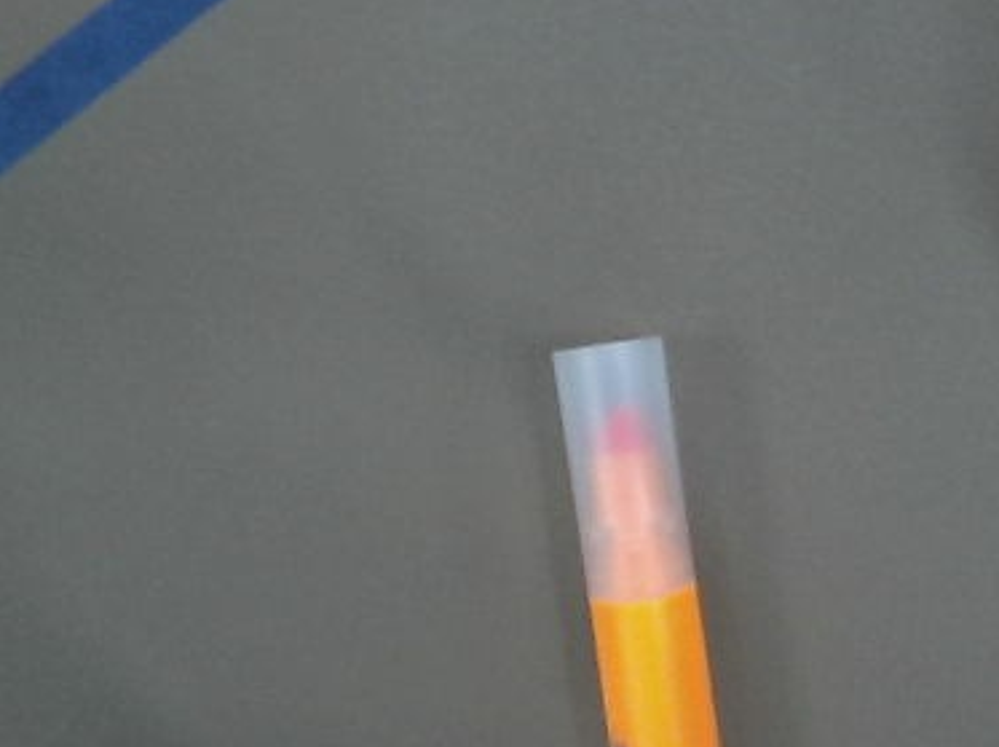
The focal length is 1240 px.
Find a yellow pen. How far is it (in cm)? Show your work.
Pixel: (614, 384)
Edge pixels: (605, 705), (711, 690)
Apparent size = sqrt((711 - 605)^2 + (705 - 690)^2) = 107 px
Real size ≈ 1.5 cm
Depth = focal length * real size / apparent size = 1240 * 1.5 / 107 = 17.4 cm
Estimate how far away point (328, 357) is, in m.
0.183
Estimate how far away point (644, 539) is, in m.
0.172
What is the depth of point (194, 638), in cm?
18.5
